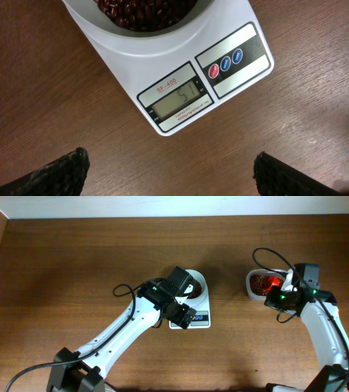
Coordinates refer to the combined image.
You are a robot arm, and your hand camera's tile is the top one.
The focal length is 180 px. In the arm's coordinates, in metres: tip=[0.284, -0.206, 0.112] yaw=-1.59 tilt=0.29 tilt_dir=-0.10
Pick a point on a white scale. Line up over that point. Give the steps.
White scale: at (229, 60)
Where the gripper would land: (172, 112)
Offset right in the image ~ 0.060 m
Offset up in the image ~ 0.057 m
Image right, in the arm's axes = (cos(yaw), sin(yaw)) = (cos(-1.59), sin(-1.59)) = (-0.019, -1.000)
Image up, in the arm's axes = (-sin(yaw), cos(yaw)) = (1.000, -0.019)
Move = offset right * image right + offset up * image up = 0.060 * (-0.019, -1.000) + 0.057 * (1.000, -0.019) = (0.056, -0.061) m
Goal = tip + move = (0.284, -0.206) + (0.056, -0.061) = (0.340, -0.267) m
Length of the move = sqrt(0.056**2 + (-0.061)**2) = 0.083 m
Already lined up (within 0.02 m)? 0.083 >= 0.02, so no
